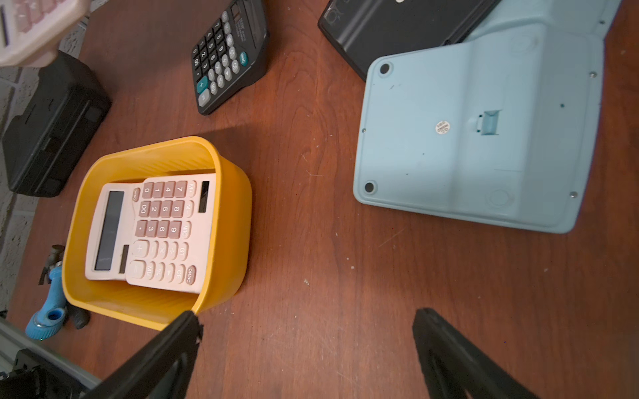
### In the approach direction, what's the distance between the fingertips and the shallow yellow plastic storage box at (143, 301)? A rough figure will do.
about 10 cm

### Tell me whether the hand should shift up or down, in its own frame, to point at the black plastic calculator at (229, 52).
up

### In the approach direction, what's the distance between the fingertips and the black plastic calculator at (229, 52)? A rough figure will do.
about 26 cm

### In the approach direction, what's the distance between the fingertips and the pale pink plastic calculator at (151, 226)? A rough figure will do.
about 15 cm

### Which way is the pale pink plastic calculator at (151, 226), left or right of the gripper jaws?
left

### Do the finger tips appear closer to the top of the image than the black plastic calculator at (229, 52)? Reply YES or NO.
NO

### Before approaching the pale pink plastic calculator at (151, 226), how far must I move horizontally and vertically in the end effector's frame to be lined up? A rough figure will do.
left: 18 cm, down: 6 cm

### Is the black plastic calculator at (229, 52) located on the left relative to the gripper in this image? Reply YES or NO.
YES

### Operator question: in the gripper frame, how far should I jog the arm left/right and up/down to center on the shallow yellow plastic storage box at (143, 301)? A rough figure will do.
left: 18 cm, down: 11 cm

